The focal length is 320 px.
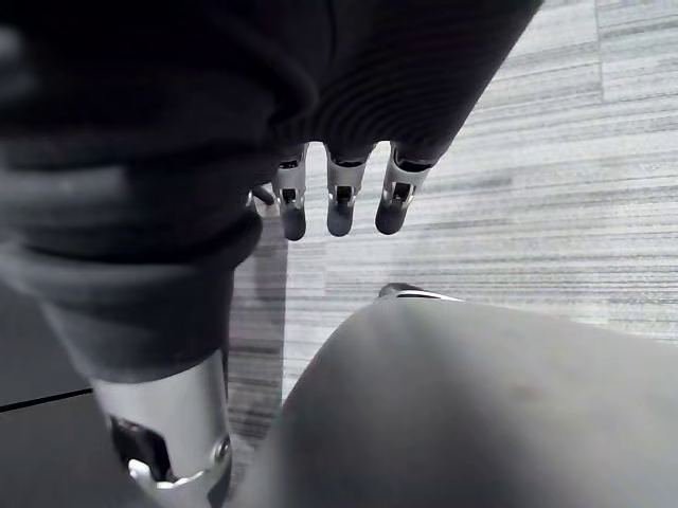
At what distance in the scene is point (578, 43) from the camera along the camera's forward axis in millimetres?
502

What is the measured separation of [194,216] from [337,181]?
3.95 inches

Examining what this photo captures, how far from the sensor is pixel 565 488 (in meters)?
0.078

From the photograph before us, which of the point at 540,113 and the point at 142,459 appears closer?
the point at 142,459

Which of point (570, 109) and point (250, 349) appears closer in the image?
point (570, 109)

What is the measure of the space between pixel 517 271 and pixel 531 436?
19.80 inches

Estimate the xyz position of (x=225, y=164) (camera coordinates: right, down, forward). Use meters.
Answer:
(-0.016, -0.016, 0.049)

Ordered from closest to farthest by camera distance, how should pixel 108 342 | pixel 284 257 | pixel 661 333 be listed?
pixel 108 342, pixel 661 333, pixel 284 257

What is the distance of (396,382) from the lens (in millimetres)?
98

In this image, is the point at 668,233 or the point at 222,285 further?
the point at 668,233

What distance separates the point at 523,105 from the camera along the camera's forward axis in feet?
1.733

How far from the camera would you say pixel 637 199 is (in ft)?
1.501

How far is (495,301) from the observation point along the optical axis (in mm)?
523

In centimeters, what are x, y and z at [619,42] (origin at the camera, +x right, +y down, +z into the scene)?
(45.8, -35.6, 47.8)

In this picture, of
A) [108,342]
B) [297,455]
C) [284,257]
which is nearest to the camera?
[108,342]

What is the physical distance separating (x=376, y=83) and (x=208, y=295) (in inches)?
2.11

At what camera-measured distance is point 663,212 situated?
1.453 ft

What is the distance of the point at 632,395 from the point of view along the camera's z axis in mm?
126

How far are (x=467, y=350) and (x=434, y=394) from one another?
0.025m

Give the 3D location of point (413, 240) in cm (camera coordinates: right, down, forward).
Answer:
(15.8, -5.1, 58.4)

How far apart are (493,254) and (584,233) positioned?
0.425ft

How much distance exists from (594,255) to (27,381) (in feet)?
2.323

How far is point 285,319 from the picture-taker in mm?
677
